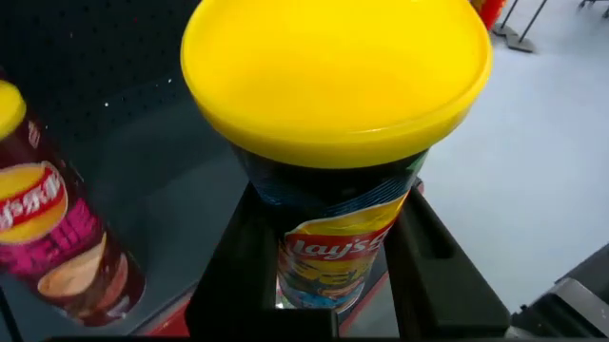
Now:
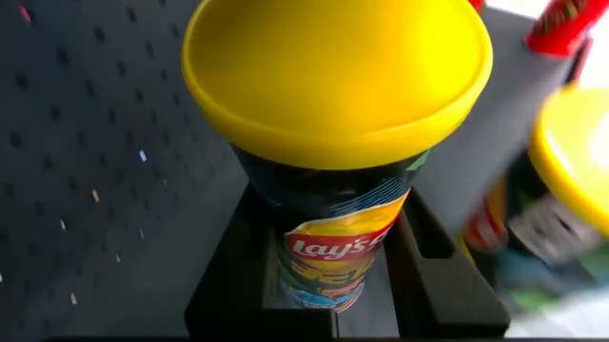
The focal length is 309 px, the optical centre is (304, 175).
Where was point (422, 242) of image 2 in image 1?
on the gripper
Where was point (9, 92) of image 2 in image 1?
out of view
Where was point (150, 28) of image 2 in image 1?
out of view
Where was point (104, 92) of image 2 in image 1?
out of view
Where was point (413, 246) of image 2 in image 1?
on the gripper
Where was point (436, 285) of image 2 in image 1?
on the gripper
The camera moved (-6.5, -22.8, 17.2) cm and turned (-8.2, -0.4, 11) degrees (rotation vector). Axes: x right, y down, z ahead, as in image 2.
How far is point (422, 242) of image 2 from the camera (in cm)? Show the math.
In image 1: it moves with the camera, so can't triangulate
Depth by eye ≈ 8.4 cm
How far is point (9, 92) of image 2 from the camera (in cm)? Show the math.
In image 1: out of view, so can't triangulate
Depth by eye ≈ 18.1 cm
